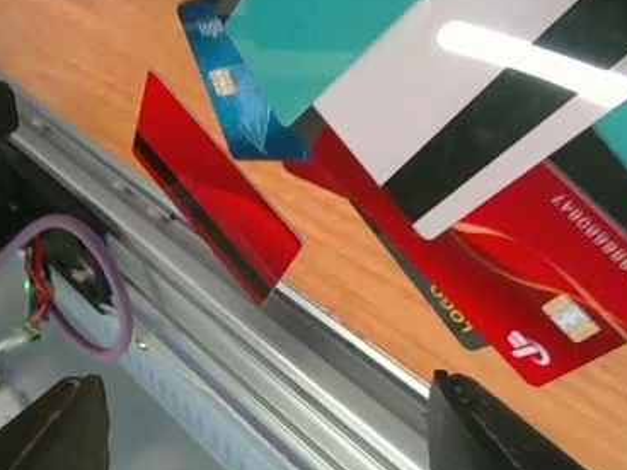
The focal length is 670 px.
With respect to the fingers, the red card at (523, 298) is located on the right.
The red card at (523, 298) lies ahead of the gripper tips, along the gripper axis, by 57mm.
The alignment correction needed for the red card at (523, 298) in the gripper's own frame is 60mm right and 22mm down.
